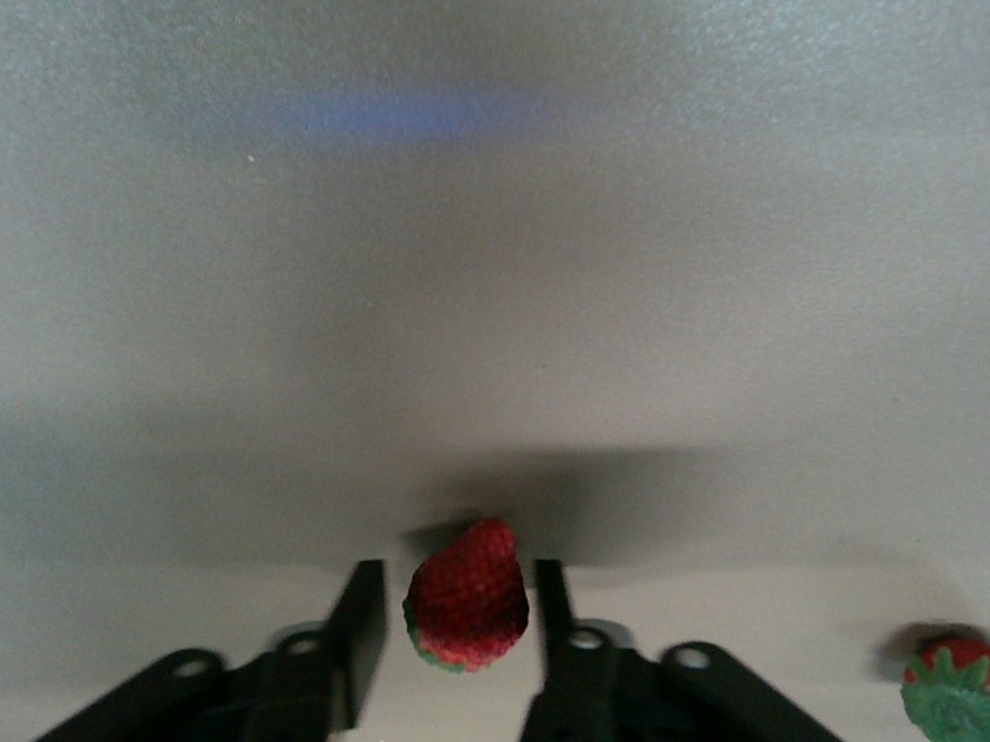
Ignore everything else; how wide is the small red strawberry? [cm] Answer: 3.1
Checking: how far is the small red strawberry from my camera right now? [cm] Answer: 14.3
